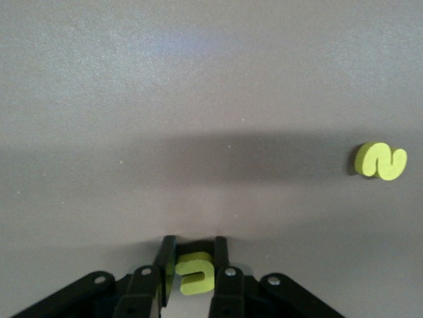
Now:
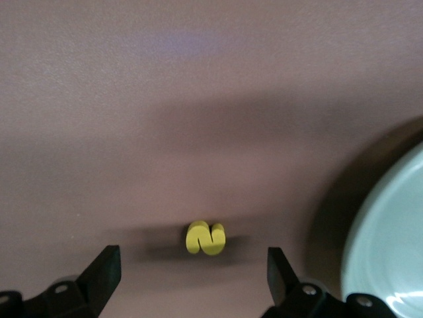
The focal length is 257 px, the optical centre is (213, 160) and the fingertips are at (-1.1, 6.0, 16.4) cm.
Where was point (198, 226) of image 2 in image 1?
[380, 143]
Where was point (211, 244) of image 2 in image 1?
[390, 167]
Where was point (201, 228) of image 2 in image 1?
[382, 146]
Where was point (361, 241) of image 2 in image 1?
out of view
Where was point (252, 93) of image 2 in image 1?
out of view
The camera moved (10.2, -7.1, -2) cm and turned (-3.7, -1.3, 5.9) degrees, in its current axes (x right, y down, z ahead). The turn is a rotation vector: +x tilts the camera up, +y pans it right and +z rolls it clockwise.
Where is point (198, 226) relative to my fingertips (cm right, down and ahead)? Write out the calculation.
Match in image 1: (380, 143)
Lens distortion: small
With the camera's turn undone = (380, 143) rotated by (3.7, 1.3, -5.9) degrees = (386, 108)
Shift in x = 386 - 198 = 188 px
Pixels from centre = 386 - 213 = 173 px
Depth = (focal length * move right - pixels from centre * move ahead) / shift = (257 * 10.2 - 173 * (-2)) / 188 = (2621.4 - (-346)) / 188 = 2967.4 / 188 = 15.8 cm
Right of the camera = (x - centre x) * depth / focal length = (198 - 213) * 15.8 / 257 = -0.9 cm
Down from the camera = (y - centre y) * depth / focal length = (226 - 160) * 15.8 / 257 = 4.1 cm
From the fingertips = (right, down, depth) - fingertips = (-0.9, 4.1, 15.8) - (-1.1, 6.0, 16.4) = (0.2, -1.9, -0.6) cm
Is that point where the fingertips would close? no
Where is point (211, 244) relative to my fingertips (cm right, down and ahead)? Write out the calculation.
Match in image 1: (390, 167)
Lens distortion: small
With the camera's turn undone = (390, 167) rotated by (3.7, 1.3, -5.9) degrees = (398, 132)
Shift in x = 398 - 211 = 187 px
Pixels from centre = 398 - 213 = 185 px
Depth = (focal length * move right - pixels from centre * move ahead) / shift = (257 * 10.2 - 185 * (-2)) / 187 = (2621.4 - (-370)) / 187 = 2991.4 / 187 = 16.0 cm
Right of the camera = (x - centre x) * depth / focal length = (211 - 213) * 16.0 / 257 = -0.1 cm
Down from the camera = (y - centre y) * depth / focal length = (244 - 160) * 16.0 / 257 = 5.2 cm
From the fingertips = (right, down, depth) - fingertips = (-0.1, 5.2, 16.0) - (-1.1, 6.0, 16.4) = (1.0, -0.8, -0.4) cm
Is that point where the fingertips would close? yes
